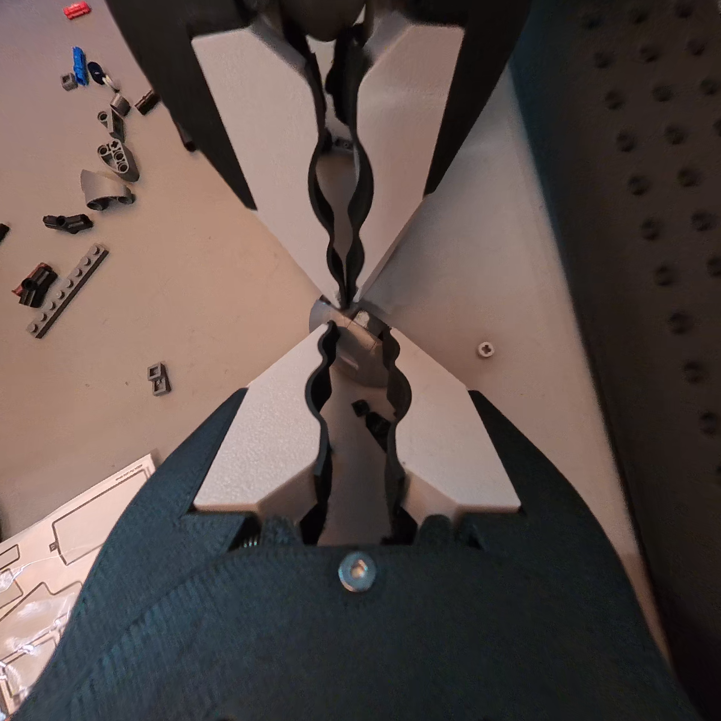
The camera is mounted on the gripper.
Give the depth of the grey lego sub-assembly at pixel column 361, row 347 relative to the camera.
Roughly 0.156 m.
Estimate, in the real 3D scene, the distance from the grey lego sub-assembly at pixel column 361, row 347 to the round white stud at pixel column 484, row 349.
Roughly 0.065 m.
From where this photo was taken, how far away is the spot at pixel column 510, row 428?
Roughly 0.080 m.
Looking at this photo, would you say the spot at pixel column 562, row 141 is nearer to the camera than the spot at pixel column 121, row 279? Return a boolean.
True
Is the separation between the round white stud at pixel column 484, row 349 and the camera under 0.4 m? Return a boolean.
True
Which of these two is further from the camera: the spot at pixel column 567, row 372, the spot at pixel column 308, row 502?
The spot at pixel column 567, row 372.
